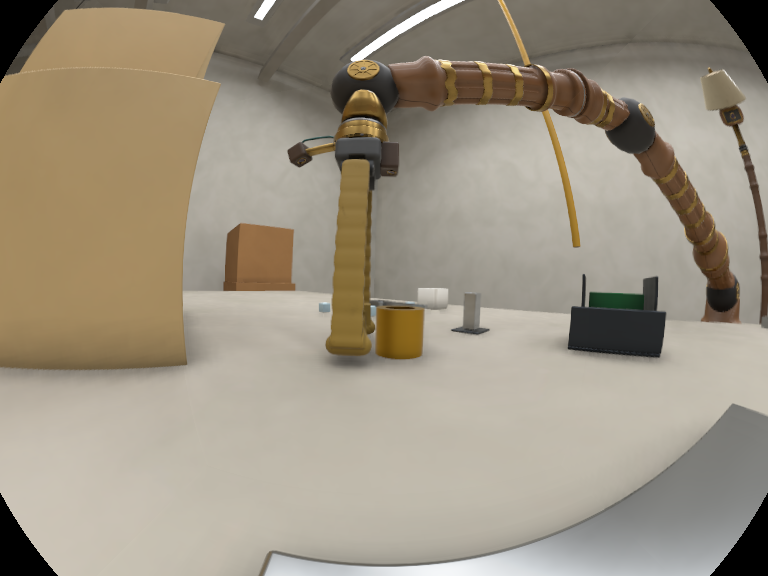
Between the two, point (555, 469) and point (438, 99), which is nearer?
point (555, 469)

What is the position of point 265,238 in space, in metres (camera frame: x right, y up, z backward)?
(-0.929, 0.388, -1.888)

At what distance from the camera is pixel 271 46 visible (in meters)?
2.162

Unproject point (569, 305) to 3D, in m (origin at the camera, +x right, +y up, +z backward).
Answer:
(1.888, -0.178, -2.204)

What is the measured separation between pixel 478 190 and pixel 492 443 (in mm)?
3295

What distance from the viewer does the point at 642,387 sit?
125 millimetres

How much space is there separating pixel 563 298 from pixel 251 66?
4.889 m

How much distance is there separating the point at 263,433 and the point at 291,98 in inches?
164.60

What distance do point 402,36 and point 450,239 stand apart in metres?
2.784

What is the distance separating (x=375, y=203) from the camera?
4193 millimetres

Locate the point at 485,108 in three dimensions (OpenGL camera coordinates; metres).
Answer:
(1.354, 2.395, -2.747)

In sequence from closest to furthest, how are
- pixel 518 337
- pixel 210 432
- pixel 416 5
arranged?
1. pixel 210 432
2. pixel 518 337
3. pixel 416 5

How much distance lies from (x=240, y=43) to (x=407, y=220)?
3579 mm

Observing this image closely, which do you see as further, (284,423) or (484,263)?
(484,263)

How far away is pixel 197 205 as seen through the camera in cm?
229.1

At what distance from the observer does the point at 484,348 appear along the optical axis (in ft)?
0.976

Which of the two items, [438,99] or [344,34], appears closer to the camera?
[438,99]

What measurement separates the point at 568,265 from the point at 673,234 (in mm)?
1259

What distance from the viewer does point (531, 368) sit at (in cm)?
21.3

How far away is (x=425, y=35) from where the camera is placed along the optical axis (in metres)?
2.133

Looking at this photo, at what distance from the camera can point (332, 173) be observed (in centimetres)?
356.1

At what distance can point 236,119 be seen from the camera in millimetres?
2447

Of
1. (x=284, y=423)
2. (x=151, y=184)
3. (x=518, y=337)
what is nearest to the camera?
(x=284, y=423)
